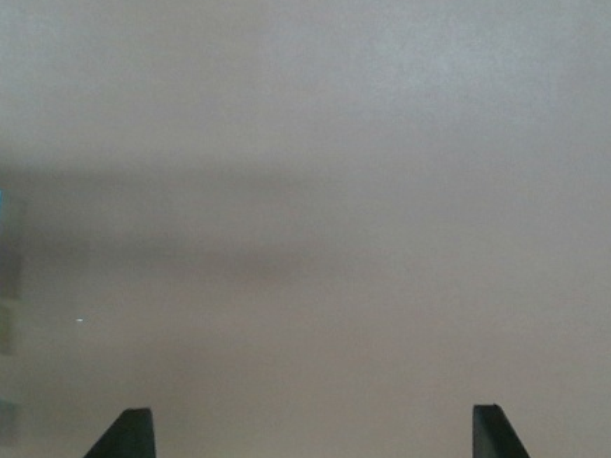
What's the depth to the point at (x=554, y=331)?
64.1 centimeters
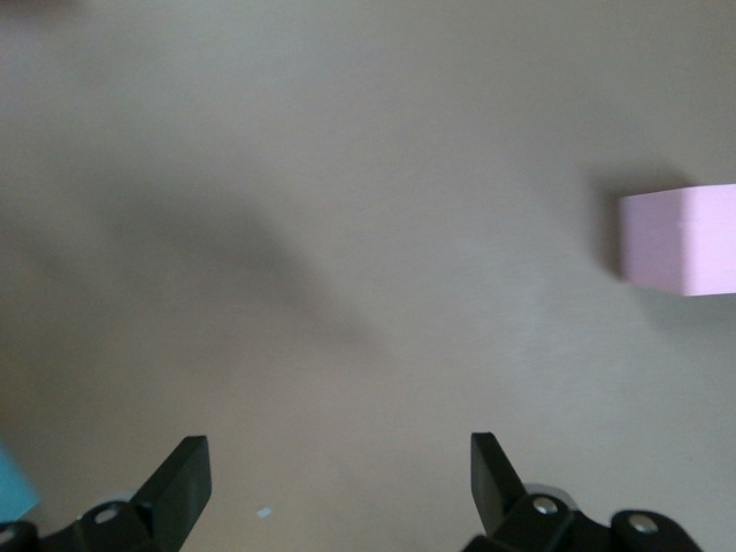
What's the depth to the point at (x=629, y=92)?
29.3 centimeters
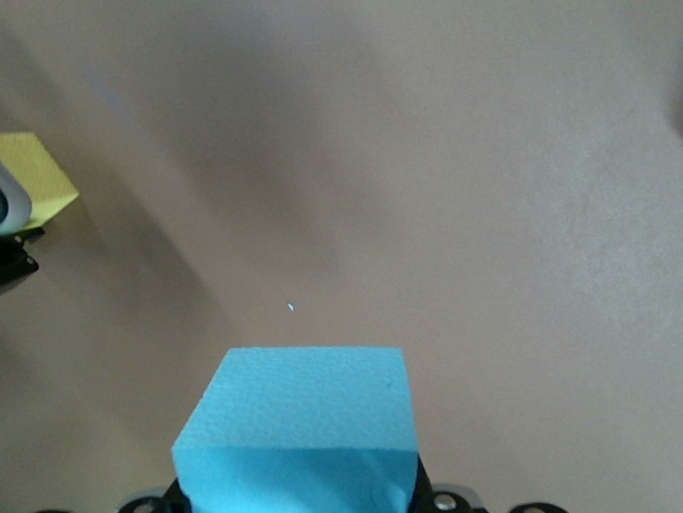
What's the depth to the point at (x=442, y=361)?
38.1 centimeters
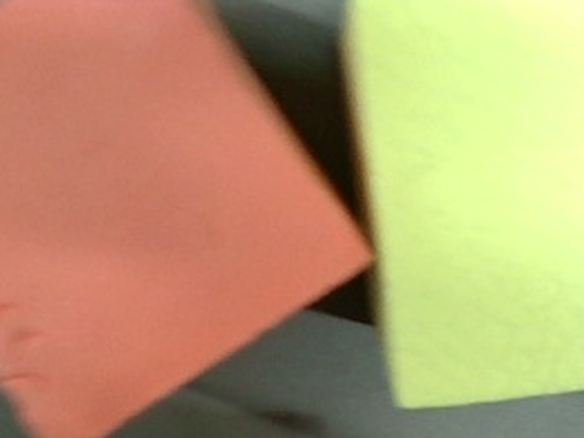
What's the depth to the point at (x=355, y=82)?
12.4 centimeters
